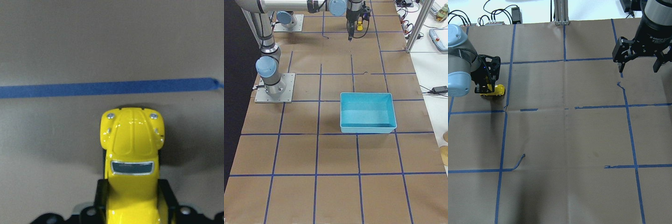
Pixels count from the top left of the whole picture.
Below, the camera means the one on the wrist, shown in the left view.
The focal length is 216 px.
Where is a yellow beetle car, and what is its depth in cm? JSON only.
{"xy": [132, 139], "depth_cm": 15.7}
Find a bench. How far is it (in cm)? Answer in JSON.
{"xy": [38, 154], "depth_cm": 19.0}
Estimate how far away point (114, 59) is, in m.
0.173
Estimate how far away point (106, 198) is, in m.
0.141
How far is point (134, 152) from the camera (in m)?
0.154
